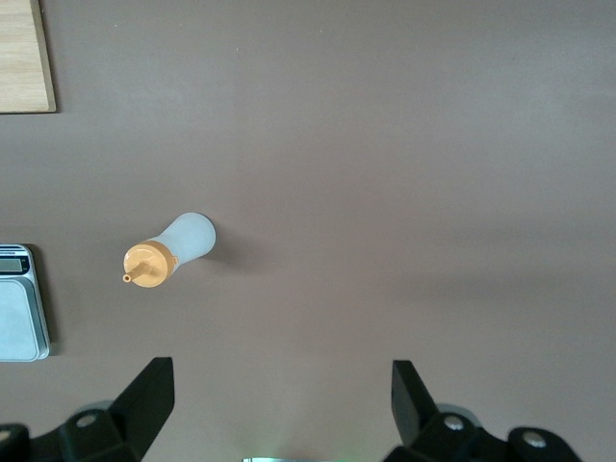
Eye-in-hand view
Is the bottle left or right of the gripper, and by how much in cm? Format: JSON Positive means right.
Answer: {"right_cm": -14.8}
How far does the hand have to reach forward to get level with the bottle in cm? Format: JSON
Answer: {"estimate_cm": 33.9}
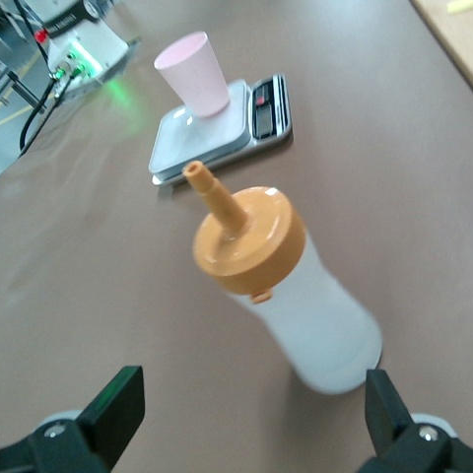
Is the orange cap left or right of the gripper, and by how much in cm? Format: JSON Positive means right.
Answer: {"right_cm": -0.4}
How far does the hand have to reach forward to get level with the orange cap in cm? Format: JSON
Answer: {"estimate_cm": 1.0}
